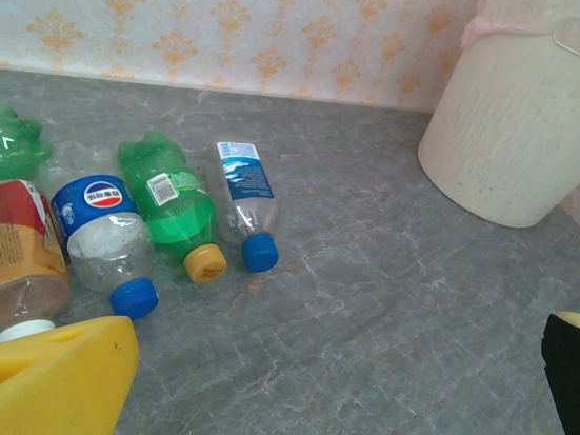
Which side of the yellow cap @ column 204, row 263, left or right in the camera view, faces away from the blue-capped bottle @ column 106, row 237?
Right
In a horizontally flipped copy of this photo, which side of the yellow cap @ column 204, row 263 would the blue-capped bottle @ column 106, row 237 be on: left or right?
Right
